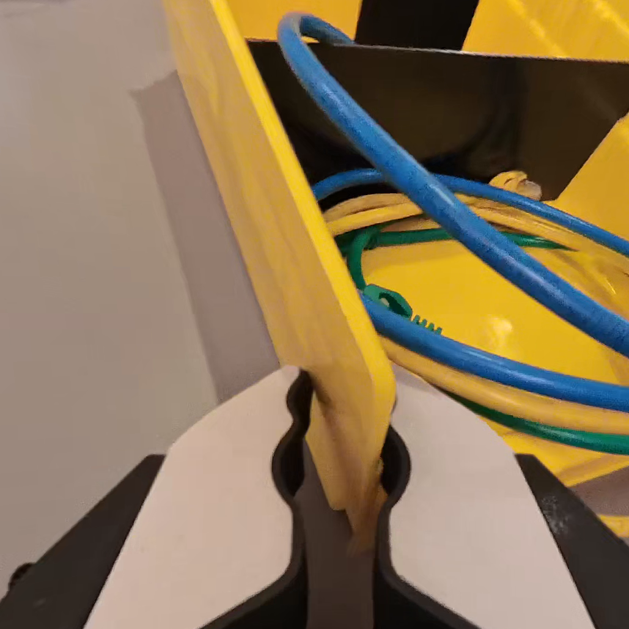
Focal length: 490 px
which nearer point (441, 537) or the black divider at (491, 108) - point (441, 537)
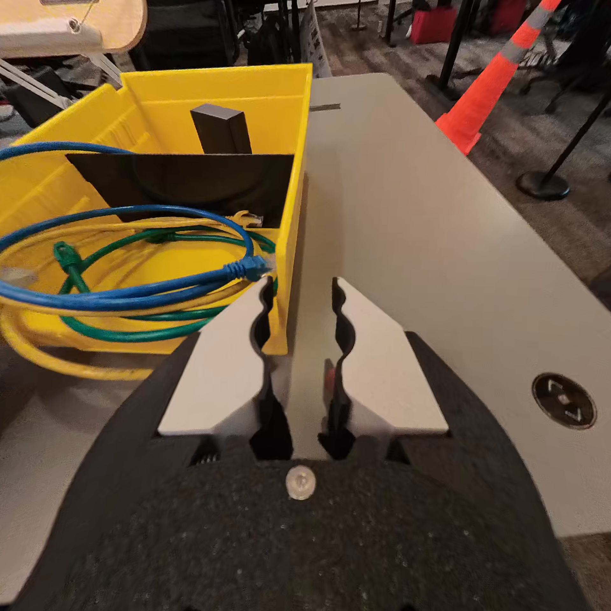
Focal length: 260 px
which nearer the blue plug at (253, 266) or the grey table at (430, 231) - the blue plug
